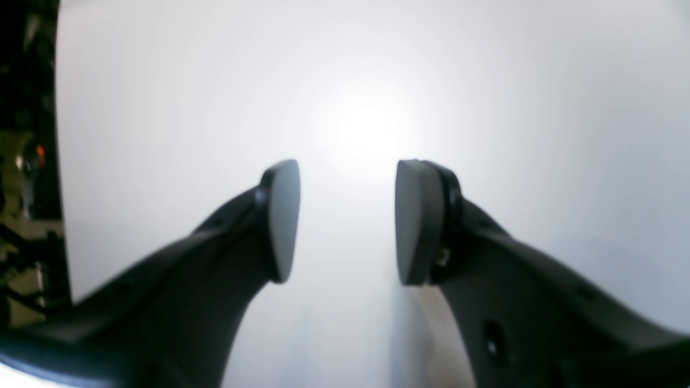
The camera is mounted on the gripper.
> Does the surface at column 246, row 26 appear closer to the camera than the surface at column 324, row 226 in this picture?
no
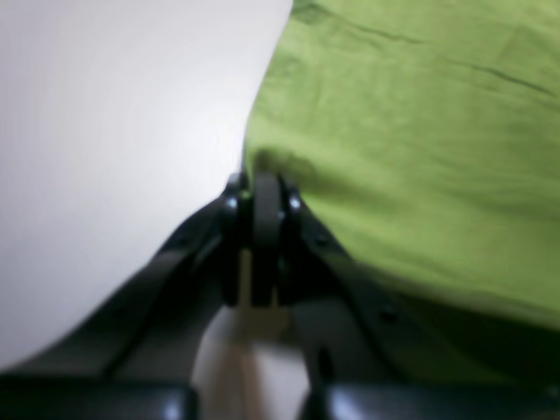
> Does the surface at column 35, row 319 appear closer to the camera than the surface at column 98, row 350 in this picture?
no
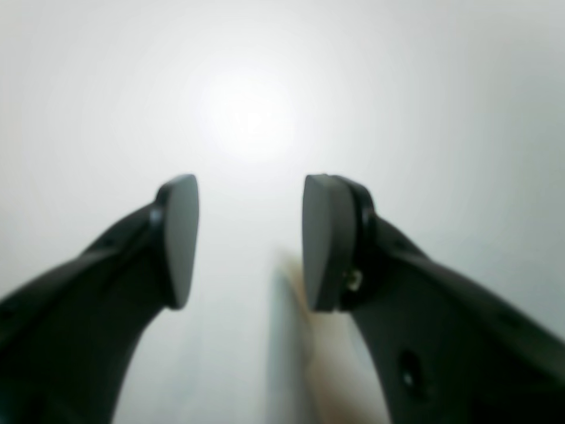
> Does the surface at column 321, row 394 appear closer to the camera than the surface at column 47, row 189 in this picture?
yes
